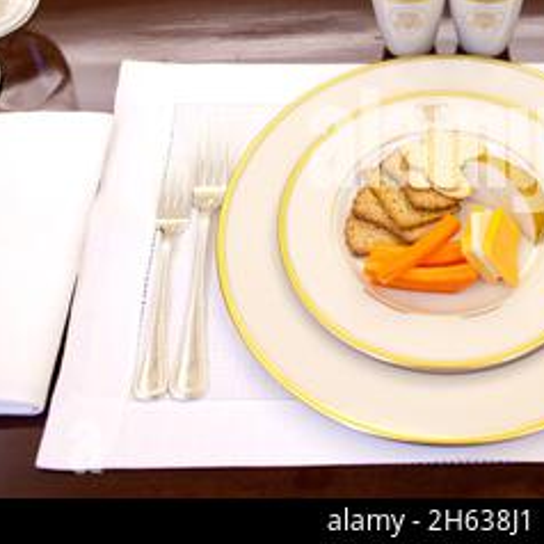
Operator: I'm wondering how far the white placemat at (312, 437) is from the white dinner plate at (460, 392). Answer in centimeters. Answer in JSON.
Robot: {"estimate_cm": 9.4}
